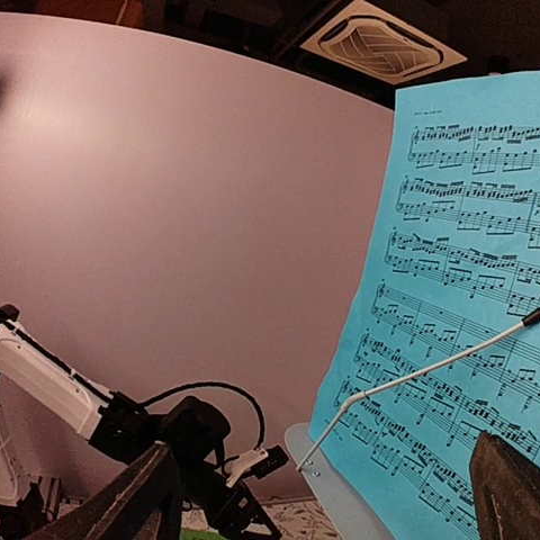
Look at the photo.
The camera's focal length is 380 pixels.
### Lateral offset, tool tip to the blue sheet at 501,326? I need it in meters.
right by 0.094 m

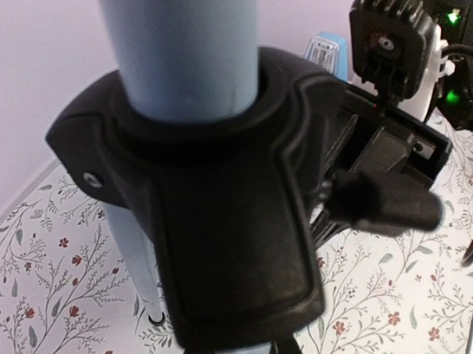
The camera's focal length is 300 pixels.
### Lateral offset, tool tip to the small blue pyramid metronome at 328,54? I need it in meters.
right by 0.108 m

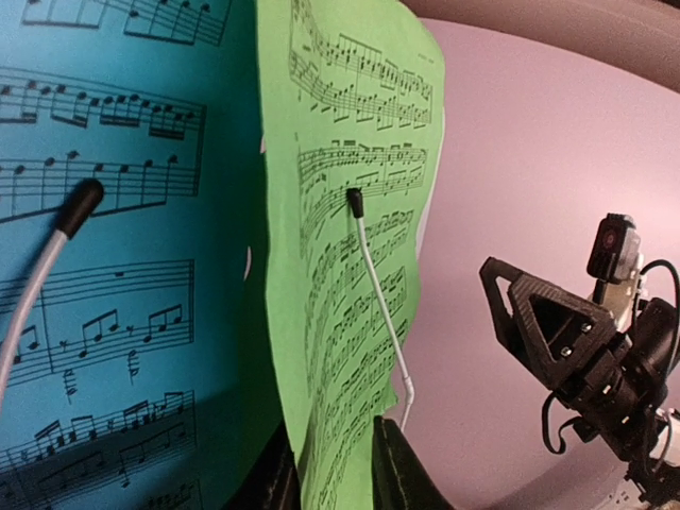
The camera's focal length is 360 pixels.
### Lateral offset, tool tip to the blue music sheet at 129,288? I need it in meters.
left by 0.048 m

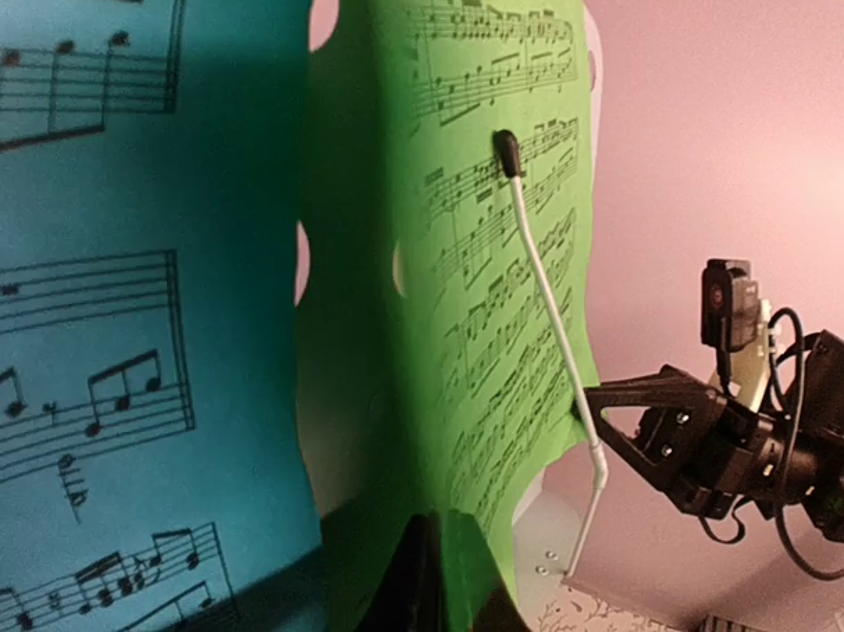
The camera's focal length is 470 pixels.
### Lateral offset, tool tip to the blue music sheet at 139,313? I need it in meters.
left by 0.035 m

